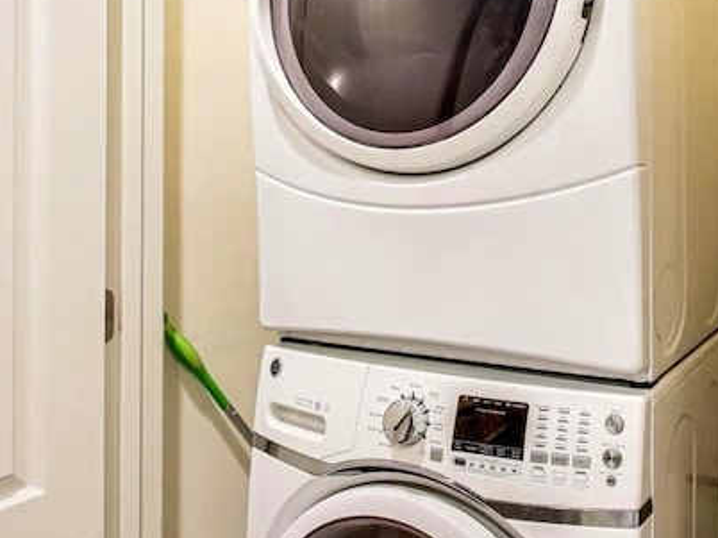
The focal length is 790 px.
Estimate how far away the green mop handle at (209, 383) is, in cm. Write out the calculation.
Edge pixels: (163, 323), (249, 447)
Physical span ≈ 31.5 cm
Span in pixels = √((249 − 163)² + (447 − 323)²) = 151 px
Distance = focal length × physical span / span in pixels = 790 × 31.5 / 151 = 164.8 cm
